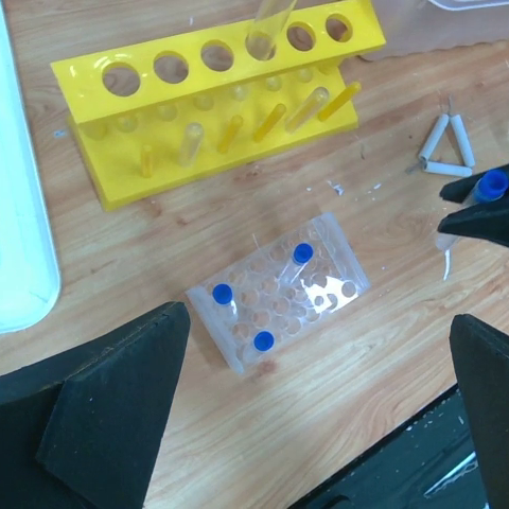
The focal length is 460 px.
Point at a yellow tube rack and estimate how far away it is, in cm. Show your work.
Location: (137, 135)
Endpoints: (75, 137), (384, 44)
Apparent size = √((384 - 75)² + (137 - 44)²) = 323 px
Real size ≈ 24.3 cm
Depth = focal length × real size / apparent size = 460 × 24.3 / 323 = 34.6 cm
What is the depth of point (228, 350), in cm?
34.9
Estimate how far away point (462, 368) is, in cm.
13.5
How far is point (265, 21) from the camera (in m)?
0.299
